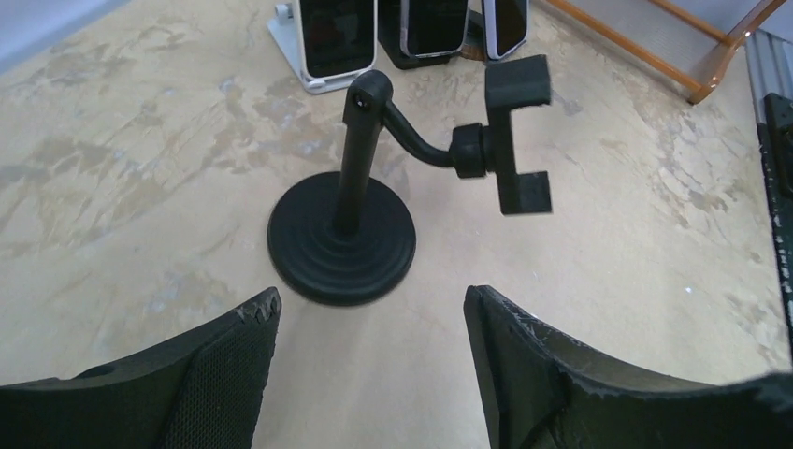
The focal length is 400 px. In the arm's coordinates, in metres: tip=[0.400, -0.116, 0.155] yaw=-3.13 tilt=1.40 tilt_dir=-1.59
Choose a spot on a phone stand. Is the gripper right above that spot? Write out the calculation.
Phone stand: pixel (339, 228)
Spot straight below the gripper: (353, 378)
Gap right in the picture ~ -0.018 m
Gap up in the picture ~ 0.098 m
Picture right, in the arm's axes = (cos(yaw), sin(yaw)) = (cos(-3.13), sin(-3.13)) = (-1.000, -0.012)
Picture up, in the arm's axes = (-sin(yaw), cos(yaw)) = (0.012, -1.000)
Move = gap right * picture right + gap up * picture up = -0.018 * (-1.000, -0.012) + 0.098 * (0.012, -1.000) = (0.019, -0.098) m
Goal = tip + move = (0.400, -0.116) + (0.019, -0.098) = (0.419, -0.214) m
Distance to move = sqrt(0.019**2 + (-0.098)**2) = 0.100 m
Lined up (within 0.02 m)? 0.100 >= 0.02, so no
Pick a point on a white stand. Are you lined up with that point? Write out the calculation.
White stand: pixel (281, 25)
Spot straight below the gripper: (353, 378)
Gap right in the picture ~ -0.097 m
Gap up in the picture ~ 0.339 m
Picture right, in the arm's axes = (cos(yaw), sin(yaw)) = (cos(-3.13), sin(-3.13)) = (-1.000, -0.012)
Picture up, in the arm's axes = (-sin(yaw), cos(yaw)) = (0.012, -1.000)
Move = gap right * picture right + gap up * picture up = -0.097 * (-1.000, -0.012) + 0.339 * (0.012, -1.000) = (0.101, -0.338) m
Goal = tip + move = (0.400, -0.116) + (0.101, -0.338) = (0.501, -0.454) m
Distance to move = sqrt(0.101**2 + (-0.338)**2) = 0.353 m
Lined up (within 0.02 m)? 0.353 >= 0.02, so no
